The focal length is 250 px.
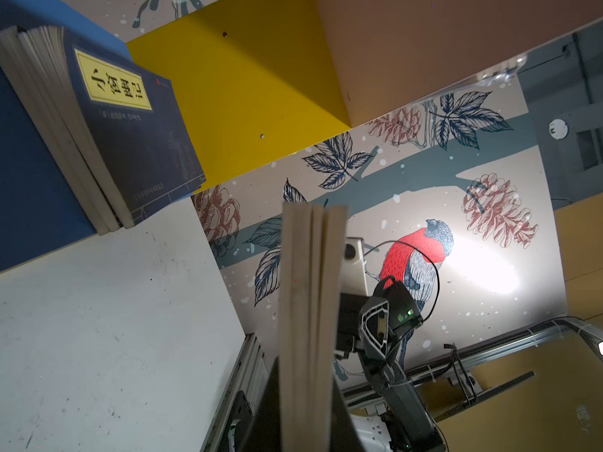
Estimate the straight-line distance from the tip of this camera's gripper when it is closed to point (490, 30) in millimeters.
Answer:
147

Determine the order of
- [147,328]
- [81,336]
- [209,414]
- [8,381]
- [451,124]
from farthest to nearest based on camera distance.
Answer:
[451,124], [209,414], [147,328], [81,336], [8,381]

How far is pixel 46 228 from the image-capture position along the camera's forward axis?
159 mm

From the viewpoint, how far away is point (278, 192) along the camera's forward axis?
744 mm

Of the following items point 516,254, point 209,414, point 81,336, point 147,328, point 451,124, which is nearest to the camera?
point 81,336

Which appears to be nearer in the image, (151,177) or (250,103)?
(151,177)

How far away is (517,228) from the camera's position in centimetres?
72.9

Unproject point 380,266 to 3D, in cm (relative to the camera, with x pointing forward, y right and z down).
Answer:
(76.1, 23.5, 11.1)

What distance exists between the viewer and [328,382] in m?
0.071

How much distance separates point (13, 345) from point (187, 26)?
378mm

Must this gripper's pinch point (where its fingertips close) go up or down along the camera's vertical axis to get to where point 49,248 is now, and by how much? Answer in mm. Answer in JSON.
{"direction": "up", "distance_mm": 36}

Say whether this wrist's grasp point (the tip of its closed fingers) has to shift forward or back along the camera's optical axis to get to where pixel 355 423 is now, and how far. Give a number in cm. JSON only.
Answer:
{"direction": "back", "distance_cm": 2.2}

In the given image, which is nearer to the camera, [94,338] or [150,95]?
[150,95]

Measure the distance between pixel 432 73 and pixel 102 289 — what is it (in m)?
0.430

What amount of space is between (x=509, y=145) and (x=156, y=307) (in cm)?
91.3

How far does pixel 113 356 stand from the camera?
1.074 ft

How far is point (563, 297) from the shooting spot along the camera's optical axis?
775 millimetres

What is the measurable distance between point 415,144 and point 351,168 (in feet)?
0.606

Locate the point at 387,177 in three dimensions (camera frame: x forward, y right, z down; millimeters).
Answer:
(721, 243, -128)

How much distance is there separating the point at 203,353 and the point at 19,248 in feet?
1.427

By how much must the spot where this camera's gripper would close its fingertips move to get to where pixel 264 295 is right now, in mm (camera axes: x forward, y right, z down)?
(699, -113, 152)

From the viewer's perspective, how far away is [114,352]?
0.330m

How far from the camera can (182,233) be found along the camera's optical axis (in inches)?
23.20

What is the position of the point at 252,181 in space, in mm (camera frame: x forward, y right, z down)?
(744, -144, -123)

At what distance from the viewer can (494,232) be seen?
73.4 cm

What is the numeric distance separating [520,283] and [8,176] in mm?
1043
